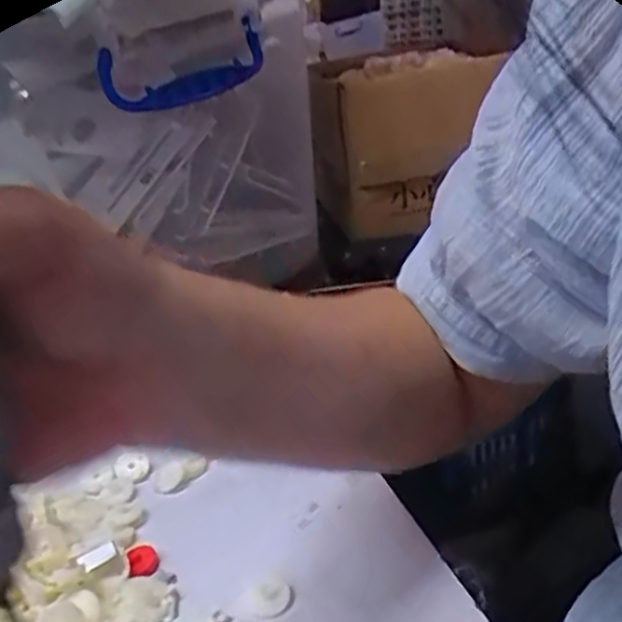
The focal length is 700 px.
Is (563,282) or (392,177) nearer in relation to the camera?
(563,282)

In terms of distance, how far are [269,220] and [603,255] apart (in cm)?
51.2

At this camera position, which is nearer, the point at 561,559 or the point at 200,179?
the point at 200,179

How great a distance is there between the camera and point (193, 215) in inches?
26.03

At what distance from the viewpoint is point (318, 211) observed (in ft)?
2.512

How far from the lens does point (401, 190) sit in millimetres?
770

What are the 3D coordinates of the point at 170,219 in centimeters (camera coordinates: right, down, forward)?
(-13.1, -8.5, 65.2)

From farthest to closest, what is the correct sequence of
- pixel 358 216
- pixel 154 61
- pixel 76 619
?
1. pixel 358 216
2. pixel 154 61
3. pixel 76 619

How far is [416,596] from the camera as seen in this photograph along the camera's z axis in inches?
13.87

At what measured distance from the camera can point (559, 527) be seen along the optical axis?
3.189 feet

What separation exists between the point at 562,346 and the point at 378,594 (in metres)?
0.158

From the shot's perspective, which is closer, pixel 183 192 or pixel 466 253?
pixel 466 253

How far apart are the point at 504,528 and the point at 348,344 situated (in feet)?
2.846

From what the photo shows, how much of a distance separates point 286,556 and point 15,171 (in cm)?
39.2

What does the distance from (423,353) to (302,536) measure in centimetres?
13.6

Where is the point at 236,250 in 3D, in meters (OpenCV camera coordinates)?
(-0.076, -0.062, 0.719)

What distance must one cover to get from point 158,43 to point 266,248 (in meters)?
0.237

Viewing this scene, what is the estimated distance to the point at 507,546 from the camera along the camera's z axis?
1.063 m

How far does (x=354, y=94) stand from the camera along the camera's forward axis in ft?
2.447

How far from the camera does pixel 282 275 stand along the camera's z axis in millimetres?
745

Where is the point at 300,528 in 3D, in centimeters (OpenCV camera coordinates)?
(-0.6, 12.7, 41.0)

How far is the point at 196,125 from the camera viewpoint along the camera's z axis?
0.618 meters

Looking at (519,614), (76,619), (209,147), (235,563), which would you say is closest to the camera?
(76,619)
